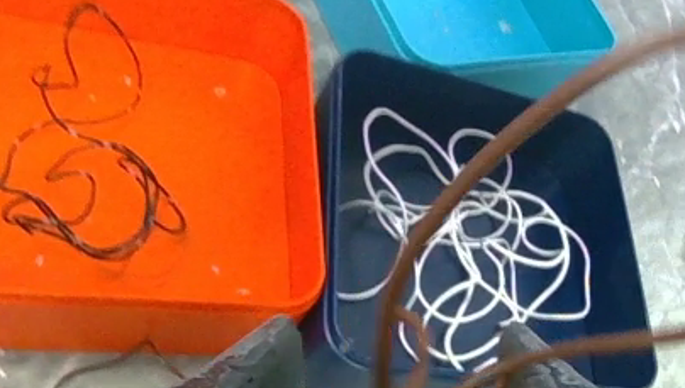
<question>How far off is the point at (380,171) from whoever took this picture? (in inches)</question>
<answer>I'd estimate 17.3in.</answer>
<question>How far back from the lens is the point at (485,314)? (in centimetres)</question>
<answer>The point at (485,314) sits about 40.9cm away.</answer>
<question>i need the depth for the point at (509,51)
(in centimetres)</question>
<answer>Roughly 54.6cm from the viewpoint.</answer>
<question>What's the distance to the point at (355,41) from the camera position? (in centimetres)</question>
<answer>Approximately 46.7cm.</answer>
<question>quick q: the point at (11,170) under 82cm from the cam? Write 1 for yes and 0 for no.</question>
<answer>1</answer>
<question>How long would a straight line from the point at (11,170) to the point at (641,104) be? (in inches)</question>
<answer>approx 18.0in</answer>
